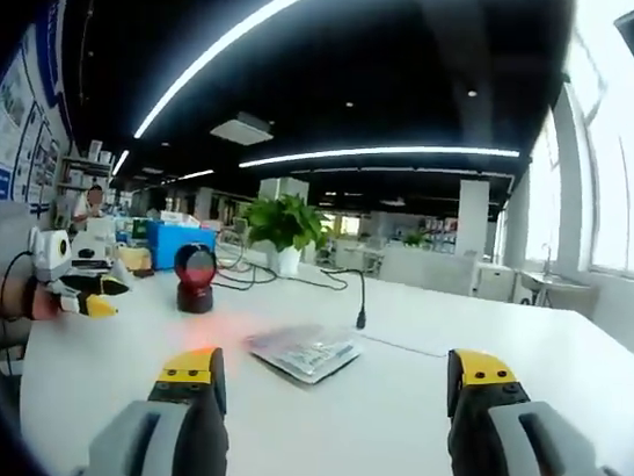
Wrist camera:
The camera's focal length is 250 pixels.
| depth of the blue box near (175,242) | 2.3ft |
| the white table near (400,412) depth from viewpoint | 0.7ft |
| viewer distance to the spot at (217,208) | 18.3ft |
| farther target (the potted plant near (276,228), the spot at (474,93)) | the spot at (474,93) |
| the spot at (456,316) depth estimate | 1.9ft |
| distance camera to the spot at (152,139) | 15.2ft |
